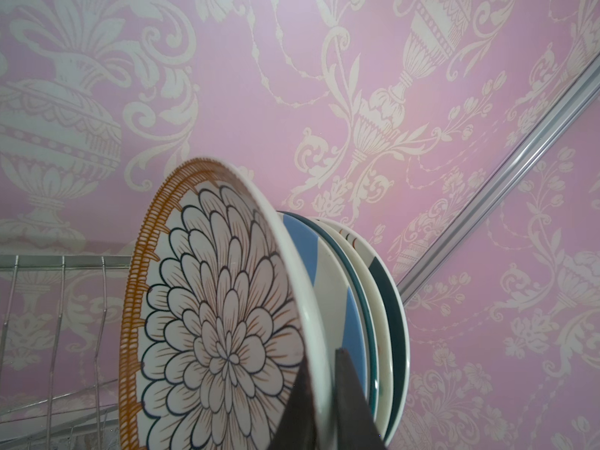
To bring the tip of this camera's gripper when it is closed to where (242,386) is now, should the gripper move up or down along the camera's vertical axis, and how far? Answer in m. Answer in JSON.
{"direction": "down", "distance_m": 0.038}

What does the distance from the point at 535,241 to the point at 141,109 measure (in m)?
0.609

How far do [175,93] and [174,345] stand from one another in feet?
0.646

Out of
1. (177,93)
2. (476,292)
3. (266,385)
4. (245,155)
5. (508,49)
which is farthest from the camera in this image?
(476,292)

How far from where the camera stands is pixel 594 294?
1.150 feet

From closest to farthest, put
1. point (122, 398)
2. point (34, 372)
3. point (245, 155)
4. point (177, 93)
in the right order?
1. point (122, 398)
2. point (177, 93)
3. point (245, 155)
4. point (34, 372)

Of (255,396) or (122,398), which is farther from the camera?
(122,398)

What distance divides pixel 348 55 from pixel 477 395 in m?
0.576

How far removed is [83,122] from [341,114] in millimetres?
244

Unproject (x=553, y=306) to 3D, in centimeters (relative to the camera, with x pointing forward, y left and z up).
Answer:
(38.6, -42.6, -12.9)

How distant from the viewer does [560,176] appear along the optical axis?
40.7 centimetres

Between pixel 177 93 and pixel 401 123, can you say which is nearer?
pixel 177 93

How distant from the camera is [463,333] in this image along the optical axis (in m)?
0.486

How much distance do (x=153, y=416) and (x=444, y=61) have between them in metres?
0.435

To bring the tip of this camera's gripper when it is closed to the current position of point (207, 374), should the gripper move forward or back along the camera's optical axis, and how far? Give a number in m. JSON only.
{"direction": "forward", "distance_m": 0.080}

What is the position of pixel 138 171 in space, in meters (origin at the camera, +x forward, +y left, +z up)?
(0.264, 0.156, 0.049)

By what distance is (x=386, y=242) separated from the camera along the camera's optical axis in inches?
18.71

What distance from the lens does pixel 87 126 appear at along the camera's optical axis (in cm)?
23.1

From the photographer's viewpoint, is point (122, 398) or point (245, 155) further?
point (245, 155)

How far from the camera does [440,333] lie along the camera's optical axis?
52.0 centimetres

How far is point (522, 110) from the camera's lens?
1.292 ft

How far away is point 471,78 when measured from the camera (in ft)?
1.070

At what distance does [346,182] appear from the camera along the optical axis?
35.8cm

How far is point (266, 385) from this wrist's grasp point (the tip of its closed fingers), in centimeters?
5.8

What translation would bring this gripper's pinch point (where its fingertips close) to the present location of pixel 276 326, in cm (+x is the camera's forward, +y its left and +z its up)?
(3.7, 2.0, 0.0)

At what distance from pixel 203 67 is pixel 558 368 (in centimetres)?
62.3

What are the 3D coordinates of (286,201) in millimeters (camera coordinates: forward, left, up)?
(343, 16, 30)
